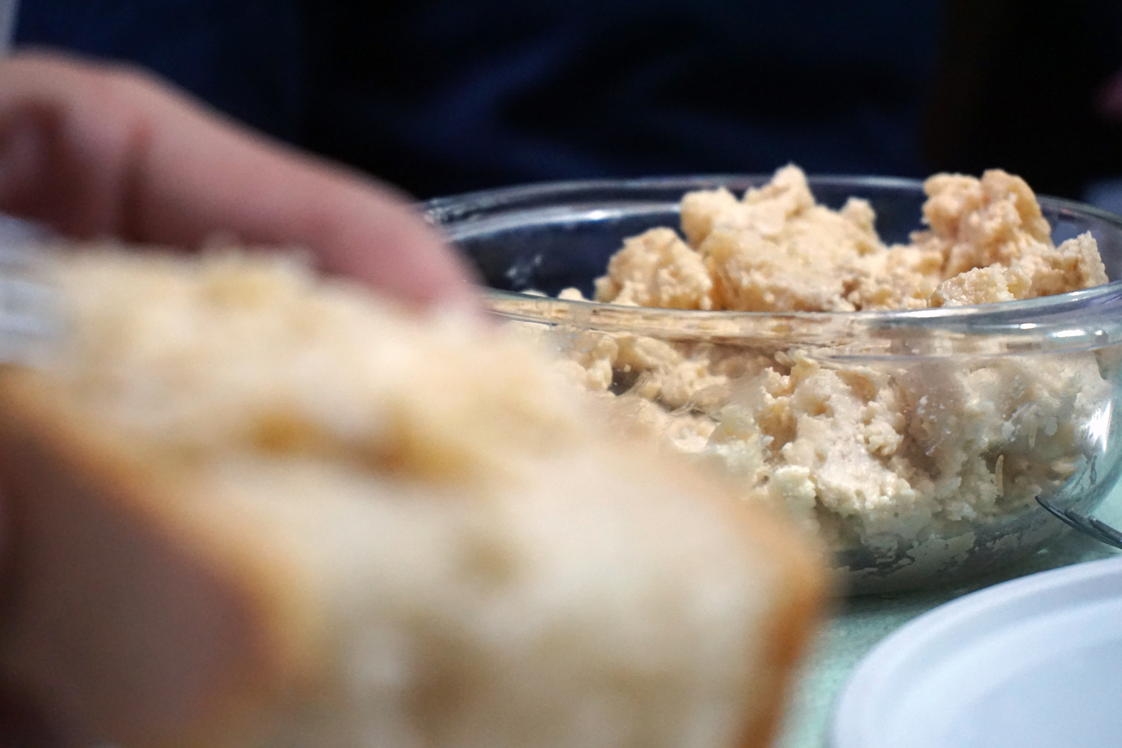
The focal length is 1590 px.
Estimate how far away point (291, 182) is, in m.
0.278
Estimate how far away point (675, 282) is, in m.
0.423
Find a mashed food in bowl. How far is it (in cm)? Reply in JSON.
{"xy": [849, 408], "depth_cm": 36.8}
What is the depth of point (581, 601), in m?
0.215
